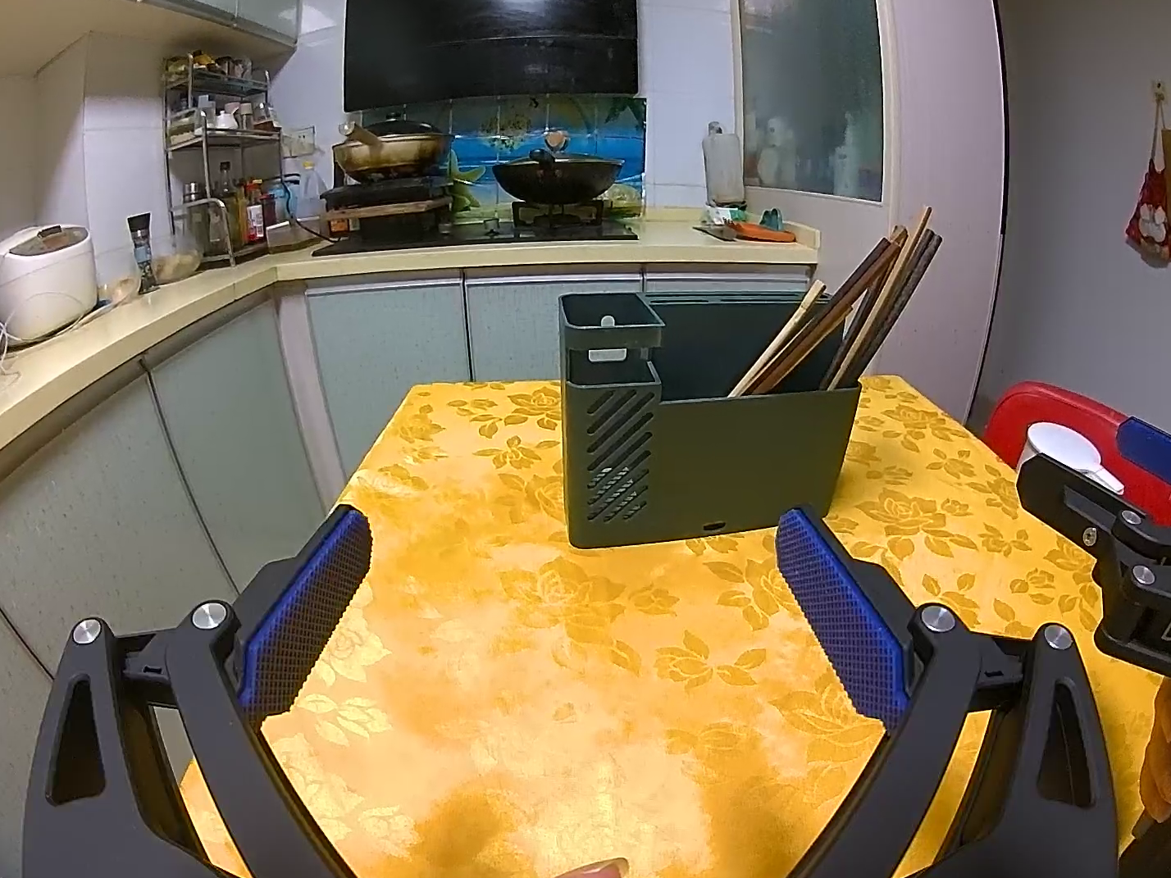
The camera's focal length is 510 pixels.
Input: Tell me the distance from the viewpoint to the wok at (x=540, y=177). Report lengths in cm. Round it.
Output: 107 centimetres, roughly.
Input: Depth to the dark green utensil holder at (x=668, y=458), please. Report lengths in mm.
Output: About 318 millimetres from the camera.
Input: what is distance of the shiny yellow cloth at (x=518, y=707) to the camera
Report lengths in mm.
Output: The camera is 223 millimetres from the shiny yellow cloth at (x=518, y=707).
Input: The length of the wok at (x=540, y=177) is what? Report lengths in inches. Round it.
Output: I'd say 11 inches.
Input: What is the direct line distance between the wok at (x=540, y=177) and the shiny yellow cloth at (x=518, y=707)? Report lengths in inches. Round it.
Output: About 41 inches, straight-line.
